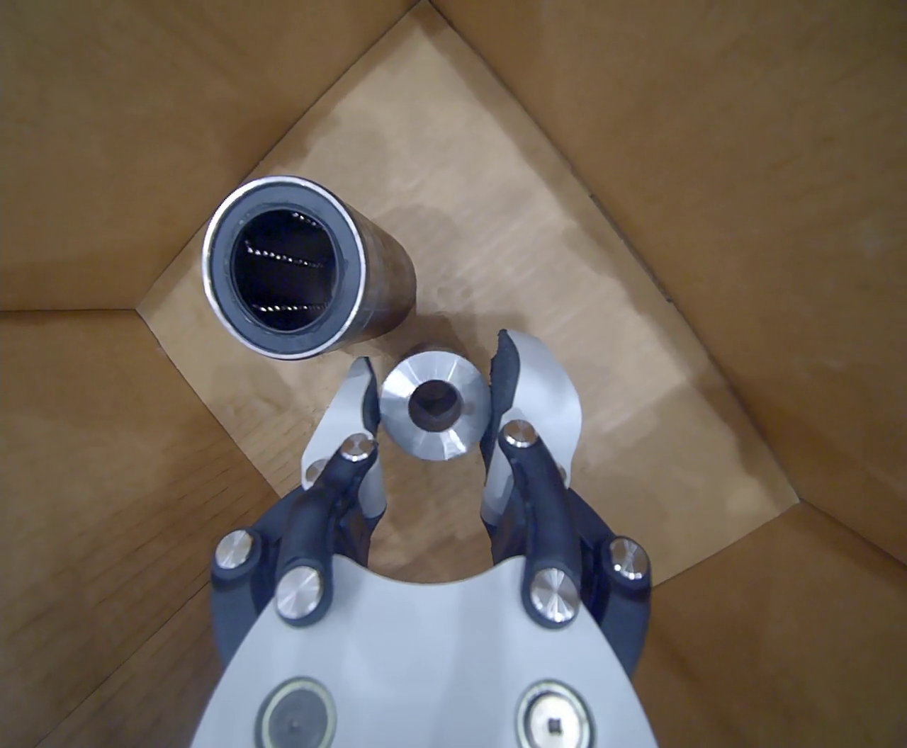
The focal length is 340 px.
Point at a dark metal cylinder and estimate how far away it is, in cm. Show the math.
Position in the image: (266, 292)
Edges: (250, 347), (351, 208)
Apparent size = √((351 - 250)² + (347 - 208)²) = 172 px
Actual size ≈ 4.8 cm
Distance from the camera = focal length × actual size / apparent size = 340 × 4.8 / 172 = 9.5 cm
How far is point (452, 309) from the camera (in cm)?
15.5
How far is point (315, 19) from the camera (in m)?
0.116
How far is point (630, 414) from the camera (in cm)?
14.9
